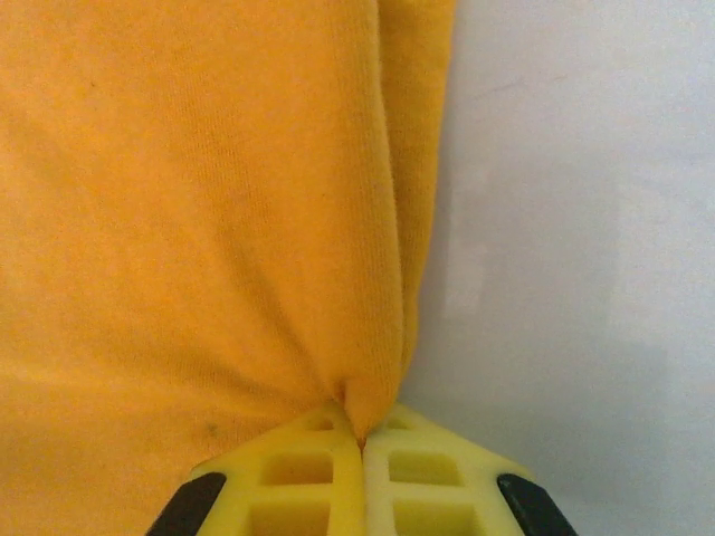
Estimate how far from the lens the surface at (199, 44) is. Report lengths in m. That's 0.091 meters.
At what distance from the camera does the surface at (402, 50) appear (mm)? It's roughly 81 millimeters from the lens.
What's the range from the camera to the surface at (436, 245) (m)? I'd say 0.091 meters.
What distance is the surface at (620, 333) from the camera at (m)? It's 0.081 meters away.
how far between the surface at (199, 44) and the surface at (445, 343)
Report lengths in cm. Somewhere around 8.1 centimeters.
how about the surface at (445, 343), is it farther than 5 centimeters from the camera yep
